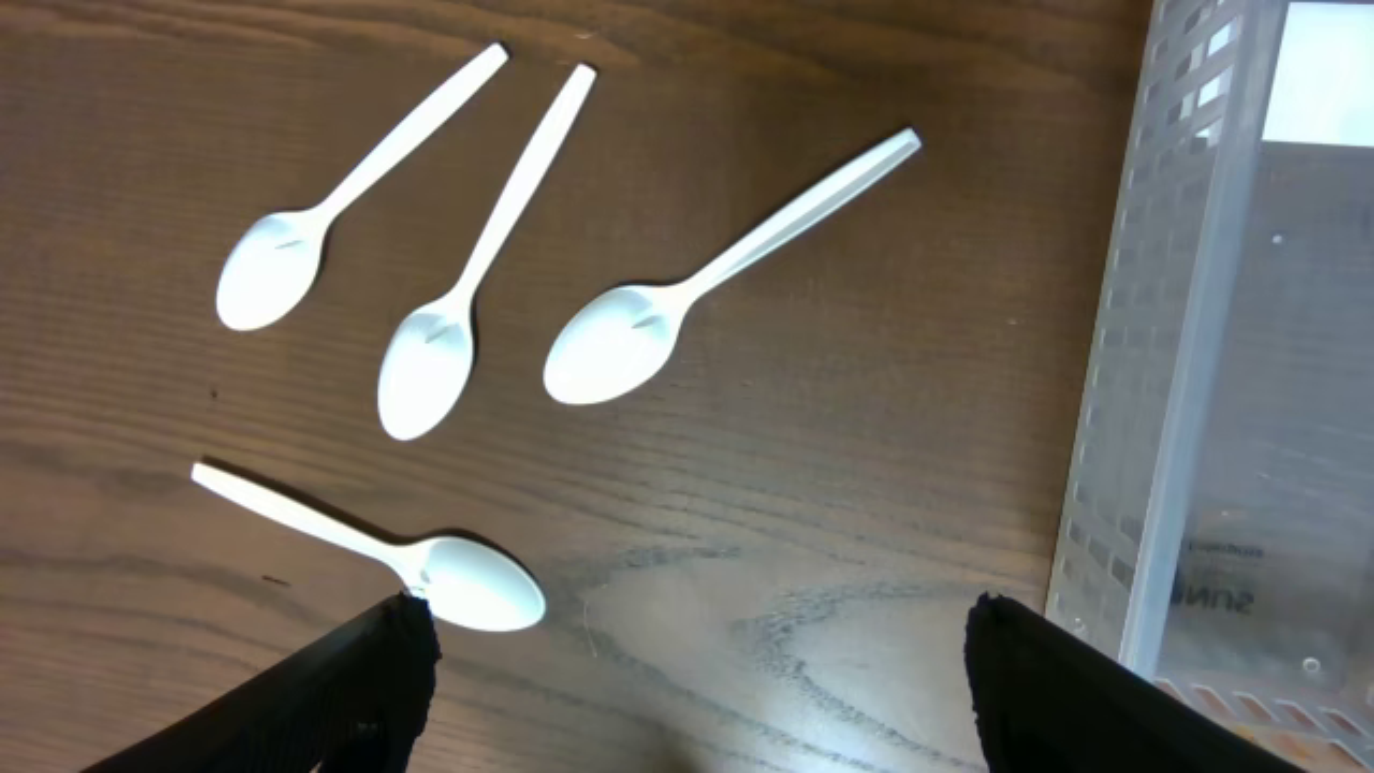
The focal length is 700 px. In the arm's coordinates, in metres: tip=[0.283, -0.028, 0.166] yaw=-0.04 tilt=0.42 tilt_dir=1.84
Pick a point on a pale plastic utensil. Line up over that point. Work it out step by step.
Pale plastic utensil: at (479, 589)
Spot straight below the gripper: (751, 447)
Offset right in the image ≈ -0.113 m
Offset up in the image ≈ -0.064 m
Image right, in the arm's axes = (cos(yaw), sin(yaw)) = (cos(-0.04), sin(-0.04)) = (0.999, -0.040)
Image up, in the arm's axes = (-sin(yaw), cos(yaw)) = (0.040, 0.999)
Move = offset right × image right + offset up × image up = -0.113 × (0.999, -0.040) + (-0.064) × (0.040, 0.999) = (-0.115, -0.059) m
New position = tip + move = (0.283, -0.028) + (-0.115, -0.059) = (0.168, -0.087) m
Length of the move = √((-0.115)² + (-0.059)²) = 0.129 m
Lined up already (within 0.02 m)? 0.129 ≥ 0.02, so no
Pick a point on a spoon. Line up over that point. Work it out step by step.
Spoon: at (273, 258)
Spot straight below the gripper: (751, 447)
Offset right in the image ≈ -0.202 m
Offset up in the image ≈ 0.074 m
Image right, in the arm's axes = (cos(yaw), sin(yaw)) = (cos(-0.04), sin(-0.04)) = (0.999, -0.040)
Image up, in the arm's axes = (-sin(yaw), cos(yaw)) = (0.040, 0.999)
Move = offset right × image right + offset up × image up = -0.202 × (0.999, -0.040) + 0.074 × (0.040, 0.999) = (-0.199, 0.082) m
New position = tip + move = (0.283, -0.028) + (-0.199, 0.082) = (0.084, 0.054) m
Length of the move = √((-0.199)² + 0.082²) = 0.215 m
Lined up already (within 0.02 m)? 0.215 ≥ 0.02, so no
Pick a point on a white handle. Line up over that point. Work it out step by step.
White handle: at (464, 82)
Spot straight below the gripper: (751, 447)
Offset right in the image ≈ -0.115 m
Offset up in the image ≈ 0.143 m
Image right, in the arm's axes = (cos(yaw), sin(yaw)) = (cos(-0.04), sin(-0.04)) = (0.999, -0.040)
Image up, in the arm's axes = (-sin(yaw), cos(yaw)) = (0.040, 0.999)
Move = offset right × image right + offset up × image up = -0.115 × (0.999, -0.040) + 0.143 × (0.040, 0.999) = (-0.109, 0.147) m
New position = tip + move = (0.283, -0.028) + (-0.109, 0.147) = (0.174, 0.119) m
Length of the move = √((-0.109)² + 0.147²) = 0.183 m
Lined up already (within 0.02 m)? 0.183 ≥ 0.02, so no
